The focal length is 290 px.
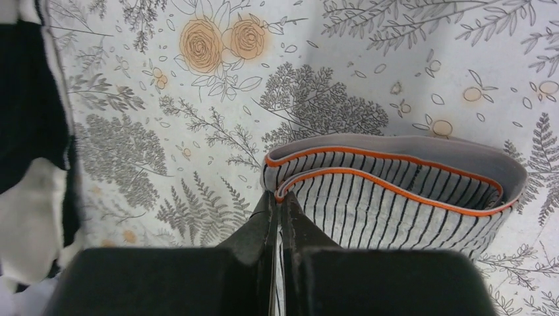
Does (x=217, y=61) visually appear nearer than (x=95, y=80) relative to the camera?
Yes

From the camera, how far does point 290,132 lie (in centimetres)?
21.2

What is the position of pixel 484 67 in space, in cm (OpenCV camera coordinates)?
(11.1, -5.2, 15.4)

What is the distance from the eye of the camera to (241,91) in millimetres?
216

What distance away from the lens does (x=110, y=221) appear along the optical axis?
1.128ft

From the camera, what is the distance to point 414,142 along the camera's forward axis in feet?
0.549

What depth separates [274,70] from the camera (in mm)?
200

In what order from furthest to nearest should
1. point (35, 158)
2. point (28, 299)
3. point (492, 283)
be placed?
point (28, 299) → point (35, 158) → point (492, 283)

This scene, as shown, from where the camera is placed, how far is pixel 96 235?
1.204 ft

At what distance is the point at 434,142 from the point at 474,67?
0.150ft

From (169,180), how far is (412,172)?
21.9cm

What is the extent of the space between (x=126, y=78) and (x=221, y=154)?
112mm

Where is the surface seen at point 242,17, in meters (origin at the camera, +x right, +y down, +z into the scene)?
(-0.028, -0.099, 0.196)

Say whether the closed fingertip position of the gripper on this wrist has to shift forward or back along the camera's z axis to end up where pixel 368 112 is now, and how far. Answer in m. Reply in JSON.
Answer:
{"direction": "forward", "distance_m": 0.036}

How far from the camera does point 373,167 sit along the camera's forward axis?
6.64 inches

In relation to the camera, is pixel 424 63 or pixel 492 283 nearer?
pixel 424 63

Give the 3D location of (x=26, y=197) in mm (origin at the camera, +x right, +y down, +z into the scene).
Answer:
(-271, 38, 299)

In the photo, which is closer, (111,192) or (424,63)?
(424,63)

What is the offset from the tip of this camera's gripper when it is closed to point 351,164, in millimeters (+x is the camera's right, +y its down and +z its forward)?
(41, -17, 17)

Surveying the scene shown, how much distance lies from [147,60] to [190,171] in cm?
10.2

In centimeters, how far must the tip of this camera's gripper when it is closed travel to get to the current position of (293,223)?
5.3

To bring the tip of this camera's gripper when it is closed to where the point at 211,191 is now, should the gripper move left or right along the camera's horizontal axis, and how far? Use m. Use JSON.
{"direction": "left", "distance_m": 0.065}

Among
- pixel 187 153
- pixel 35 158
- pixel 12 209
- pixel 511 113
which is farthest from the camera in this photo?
pixel 35 158

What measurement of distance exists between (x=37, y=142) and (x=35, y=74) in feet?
0.234

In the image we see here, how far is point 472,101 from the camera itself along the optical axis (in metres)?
0.162

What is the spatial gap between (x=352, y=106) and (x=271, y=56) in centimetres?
6.6

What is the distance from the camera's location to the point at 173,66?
23.1cm
